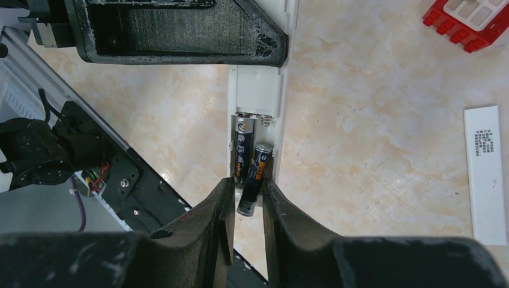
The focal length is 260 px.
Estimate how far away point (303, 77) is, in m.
0.33
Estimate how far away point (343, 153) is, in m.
0.32
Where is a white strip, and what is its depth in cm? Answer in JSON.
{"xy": [485, 174], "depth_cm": 27.4}
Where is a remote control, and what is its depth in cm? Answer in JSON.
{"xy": [254, 90], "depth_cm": 12.6}
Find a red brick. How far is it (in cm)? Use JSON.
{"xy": [465, 20], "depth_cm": 26.3}
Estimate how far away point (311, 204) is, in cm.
34.5
